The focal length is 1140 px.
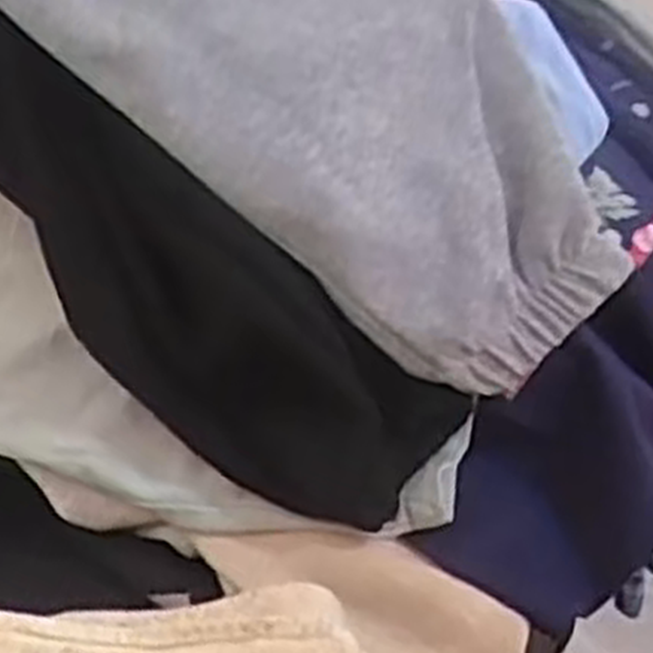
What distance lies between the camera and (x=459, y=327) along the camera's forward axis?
49.1 cm

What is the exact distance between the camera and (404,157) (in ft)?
1.610

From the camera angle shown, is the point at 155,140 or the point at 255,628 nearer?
the point at 255,628

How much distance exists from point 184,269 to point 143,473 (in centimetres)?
9.8

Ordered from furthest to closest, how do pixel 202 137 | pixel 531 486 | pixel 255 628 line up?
pixel 531 486 > pixel 202 137 > pixel 255 628

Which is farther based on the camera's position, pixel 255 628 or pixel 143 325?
pixel 143 325

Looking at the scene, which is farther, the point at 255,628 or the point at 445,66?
the point at 445,66

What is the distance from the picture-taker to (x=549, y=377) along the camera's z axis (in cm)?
52.6

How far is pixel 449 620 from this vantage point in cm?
47.2

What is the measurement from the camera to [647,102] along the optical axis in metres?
0.580

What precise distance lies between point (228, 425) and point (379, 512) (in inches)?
2.96

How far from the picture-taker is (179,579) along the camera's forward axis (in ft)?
1.663

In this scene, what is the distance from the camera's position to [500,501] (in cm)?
51.7

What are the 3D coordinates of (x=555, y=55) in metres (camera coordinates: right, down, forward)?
(0.101, -0.120, 0.525)

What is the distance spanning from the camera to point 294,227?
1.558 ft

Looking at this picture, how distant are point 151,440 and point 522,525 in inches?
6.73

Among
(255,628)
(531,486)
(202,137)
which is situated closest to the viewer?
(255,628)

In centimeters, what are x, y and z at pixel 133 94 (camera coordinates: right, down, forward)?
(-8.0, -9.6, 46.9)

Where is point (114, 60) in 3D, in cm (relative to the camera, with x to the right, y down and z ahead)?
(-8.8, -11.0, 46.9)

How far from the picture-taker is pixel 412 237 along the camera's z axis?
1.587 ft

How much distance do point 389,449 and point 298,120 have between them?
144mm

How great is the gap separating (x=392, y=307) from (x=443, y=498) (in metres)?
0.089

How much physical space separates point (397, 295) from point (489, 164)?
7.1cm
